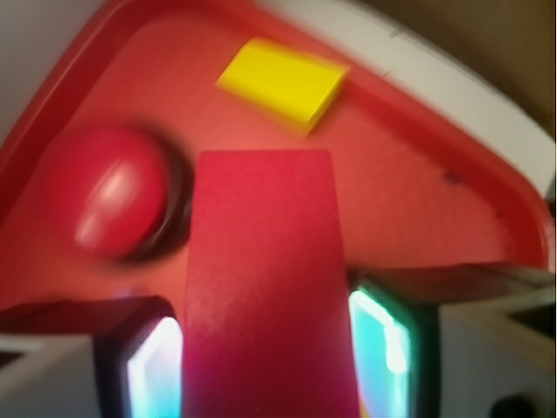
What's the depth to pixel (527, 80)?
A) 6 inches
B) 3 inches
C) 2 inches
A
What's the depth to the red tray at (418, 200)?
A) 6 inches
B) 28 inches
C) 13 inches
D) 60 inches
A
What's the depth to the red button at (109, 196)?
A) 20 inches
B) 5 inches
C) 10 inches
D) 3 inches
B
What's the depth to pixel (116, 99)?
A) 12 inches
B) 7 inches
B
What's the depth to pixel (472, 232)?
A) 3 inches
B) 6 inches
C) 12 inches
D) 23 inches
B
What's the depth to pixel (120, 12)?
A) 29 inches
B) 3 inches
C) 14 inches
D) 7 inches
D
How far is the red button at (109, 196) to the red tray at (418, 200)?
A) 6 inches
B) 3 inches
A
